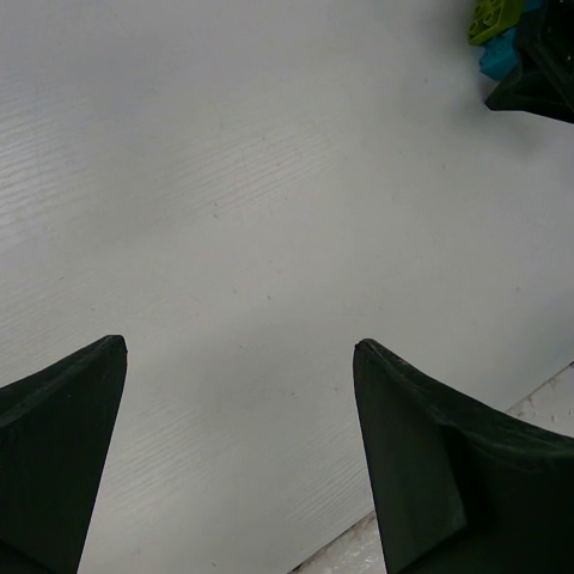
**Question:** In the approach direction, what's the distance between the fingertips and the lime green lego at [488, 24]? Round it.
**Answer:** ~31 cm

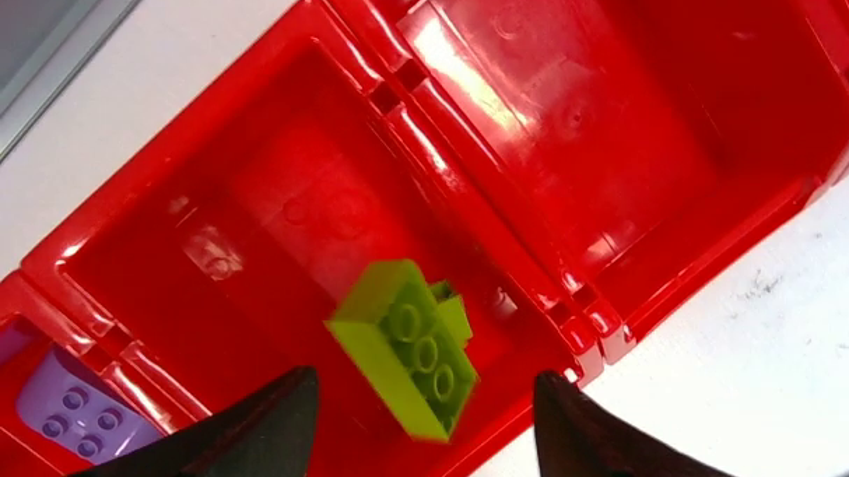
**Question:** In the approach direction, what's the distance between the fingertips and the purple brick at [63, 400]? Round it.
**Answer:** ~4 cm

